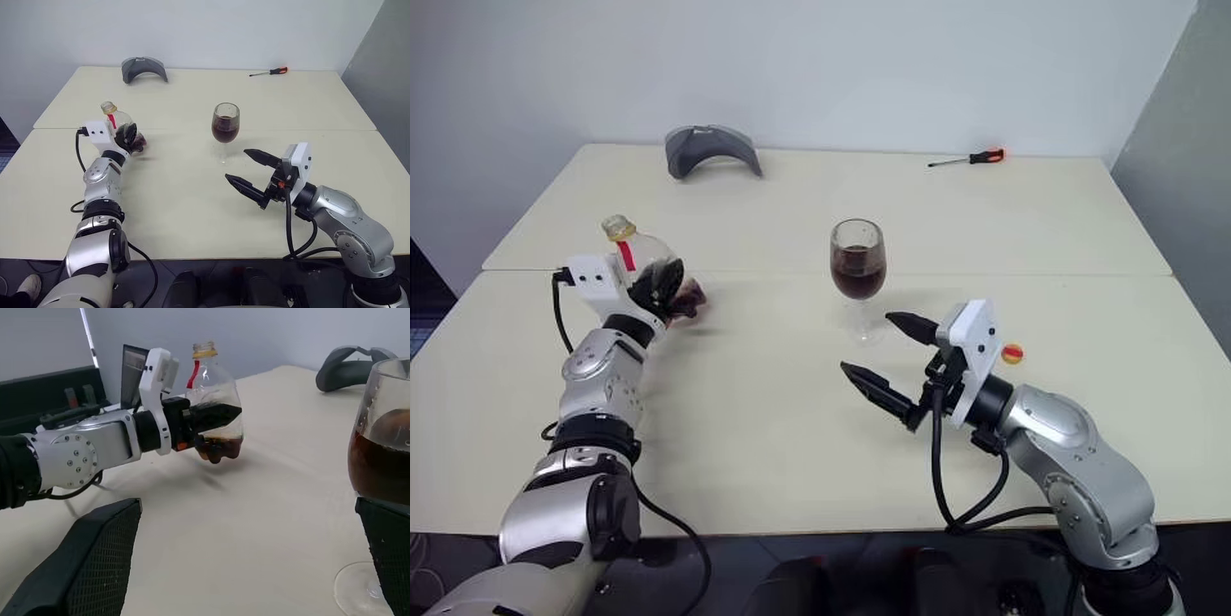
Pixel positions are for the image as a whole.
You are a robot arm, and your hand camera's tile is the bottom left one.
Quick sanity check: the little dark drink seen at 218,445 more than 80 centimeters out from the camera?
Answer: No
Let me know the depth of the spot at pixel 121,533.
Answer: 8.4 centimeters
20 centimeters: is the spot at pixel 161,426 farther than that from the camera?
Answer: Yes
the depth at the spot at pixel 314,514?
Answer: 33.9 centimeters
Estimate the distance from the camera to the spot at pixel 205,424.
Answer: 39.5 centimeters
